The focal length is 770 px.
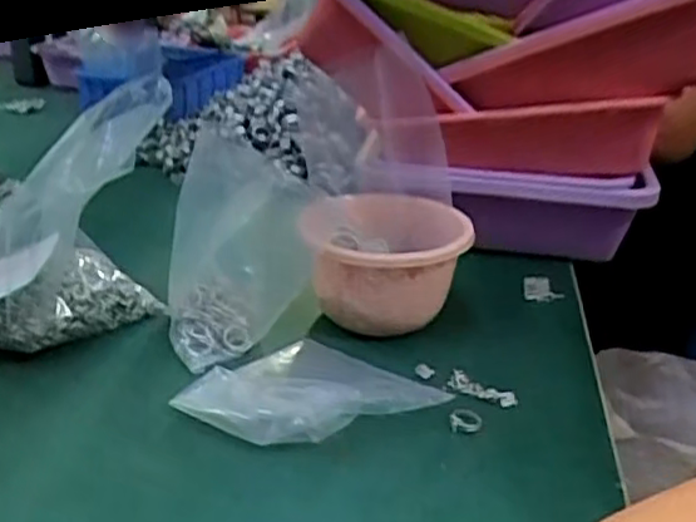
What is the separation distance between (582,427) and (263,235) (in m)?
0.275

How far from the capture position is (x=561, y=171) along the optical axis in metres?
0.717

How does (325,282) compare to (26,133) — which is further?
(26,133)

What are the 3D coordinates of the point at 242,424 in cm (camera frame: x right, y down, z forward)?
(-7.2, 11.1, 51.8)

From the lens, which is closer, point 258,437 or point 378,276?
point 258,437

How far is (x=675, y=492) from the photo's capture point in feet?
0.996

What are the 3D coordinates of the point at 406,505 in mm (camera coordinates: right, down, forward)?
(36, 149, 473)

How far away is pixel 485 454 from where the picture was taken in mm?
526

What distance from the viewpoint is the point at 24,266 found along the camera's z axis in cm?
54.7

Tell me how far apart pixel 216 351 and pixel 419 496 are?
21.7cm

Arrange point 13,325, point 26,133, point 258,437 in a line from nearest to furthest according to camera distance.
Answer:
1. point 258,437
2. point 13,325
3. point 26,133

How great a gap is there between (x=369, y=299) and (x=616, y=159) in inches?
10.52

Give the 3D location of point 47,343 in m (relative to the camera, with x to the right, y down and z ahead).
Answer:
(-0.240, 0.065, 0.599)

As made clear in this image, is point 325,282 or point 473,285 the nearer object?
point 325,282

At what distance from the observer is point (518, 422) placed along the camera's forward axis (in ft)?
1.823

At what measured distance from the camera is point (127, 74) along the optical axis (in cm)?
153.3

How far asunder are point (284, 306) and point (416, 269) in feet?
0.423

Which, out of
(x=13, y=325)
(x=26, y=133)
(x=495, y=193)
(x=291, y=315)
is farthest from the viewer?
(x=26, y=133)

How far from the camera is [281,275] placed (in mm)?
641

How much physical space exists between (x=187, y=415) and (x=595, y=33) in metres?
0.437

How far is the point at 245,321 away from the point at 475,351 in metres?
0.199

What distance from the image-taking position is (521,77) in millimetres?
670

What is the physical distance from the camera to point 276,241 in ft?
2.015
